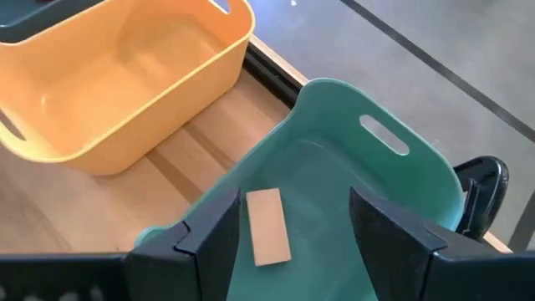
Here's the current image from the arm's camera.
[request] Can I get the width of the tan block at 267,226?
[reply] ~29 millimetres
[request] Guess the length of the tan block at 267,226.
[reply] ~60 millimetres
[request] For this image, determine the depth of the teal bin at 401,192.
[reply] ~239 millimetres
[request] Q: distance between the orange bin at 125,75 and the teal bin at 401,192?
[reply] ~296 millimetres
